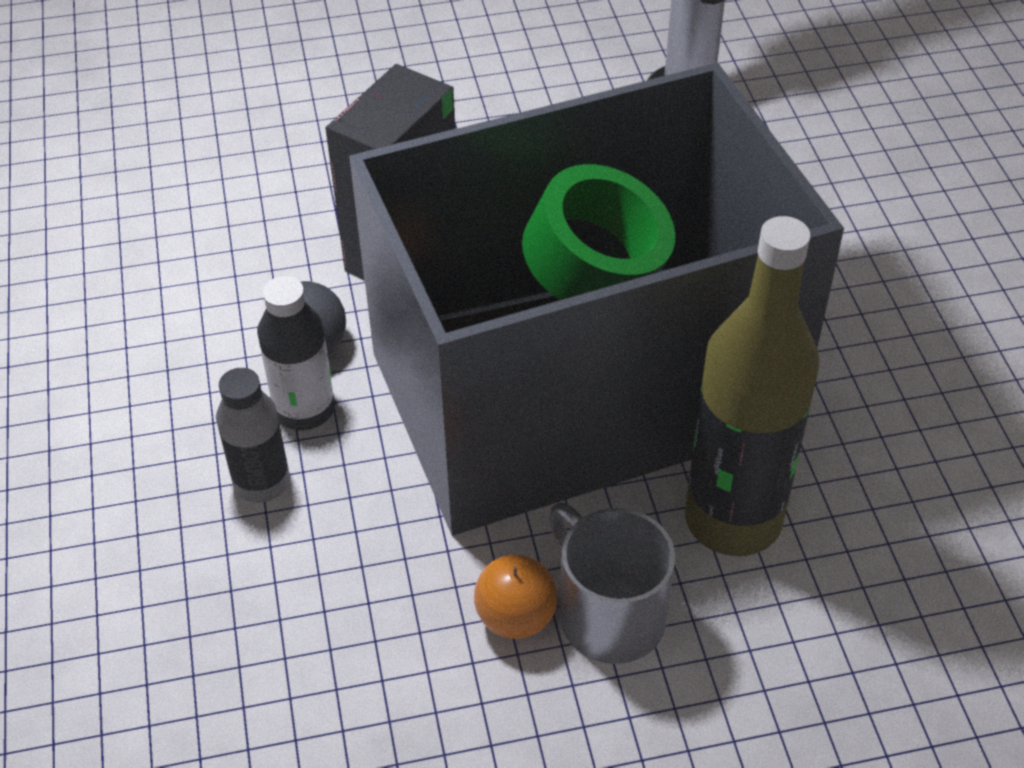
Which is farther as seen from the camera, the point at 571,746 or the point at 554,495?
the point at 554,495

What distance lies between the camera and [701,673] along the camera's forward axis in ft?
3.458

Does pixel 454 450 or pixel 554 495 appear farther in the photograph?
pixel 554 495

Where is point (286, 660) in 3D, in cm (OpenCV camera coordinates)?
(-16.2, 19.9, 106.4)

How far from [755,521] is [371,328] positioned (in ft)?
1.173

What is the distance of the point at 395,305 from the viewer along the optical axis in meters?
1.079

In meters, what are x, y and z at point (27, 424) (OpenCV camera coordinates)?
(-0.396, 0.033, 1.207)

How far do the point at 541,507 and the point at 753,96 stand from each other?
545 mm

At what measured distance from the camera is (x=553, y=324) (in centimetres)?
99.2

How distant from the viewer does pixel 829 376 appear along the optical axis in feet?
4.045

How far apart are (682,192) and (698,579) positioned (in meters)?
0.333

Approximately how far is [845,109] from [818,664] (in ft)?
2.056

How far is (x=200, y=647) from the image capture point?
1.071 m

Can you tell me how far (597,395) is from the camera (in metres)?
1.069

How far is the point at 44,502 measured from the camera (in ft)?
3.793

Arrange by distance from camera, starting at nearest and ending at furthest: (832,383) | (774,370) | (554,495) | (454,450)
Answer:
(774,370) → (454,450) → (554,495) → (832,383)

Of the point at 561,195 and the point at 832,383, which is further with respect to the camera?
the point at 832,383

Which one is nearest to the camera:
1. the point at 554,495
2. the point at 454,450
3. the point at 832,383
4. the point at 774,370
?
the point at 774,370

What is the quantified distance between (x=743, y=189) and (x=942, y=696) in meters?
0.408

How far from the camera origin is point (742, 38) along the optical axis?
1532 mm

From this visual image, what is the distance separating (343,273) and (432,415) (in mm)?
296

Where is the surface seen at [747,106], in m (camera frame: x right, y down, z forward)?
(0.178, -0.210, 1.118)

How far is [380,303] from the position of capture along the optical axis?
114.2 centimetres
